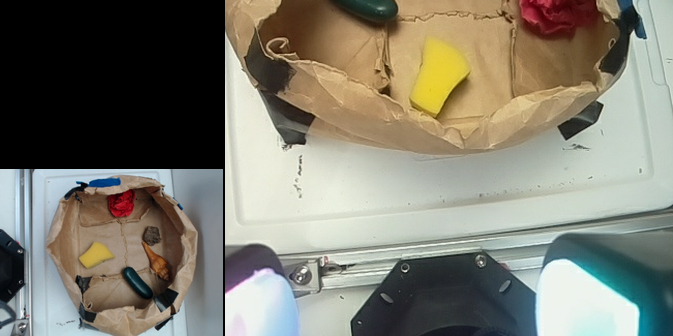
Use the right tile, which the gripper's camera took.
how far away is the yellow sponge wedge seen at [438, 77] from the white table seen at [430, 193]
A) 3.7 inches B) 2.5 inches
A)
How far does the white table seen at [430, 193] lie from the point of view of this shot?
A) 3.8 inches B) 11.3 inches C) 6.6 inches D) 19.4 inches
B)
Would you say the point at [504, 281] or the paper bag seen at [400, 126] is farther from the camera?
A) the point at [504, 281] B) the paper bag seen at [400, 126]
A)
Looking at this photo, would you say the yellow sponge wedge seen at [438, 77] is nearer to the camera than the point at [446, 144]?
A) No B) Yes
A)
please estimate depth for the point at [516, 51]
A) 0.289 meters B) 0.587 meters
A)
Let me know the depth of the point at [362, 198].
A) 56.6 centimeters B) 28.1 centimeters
B)
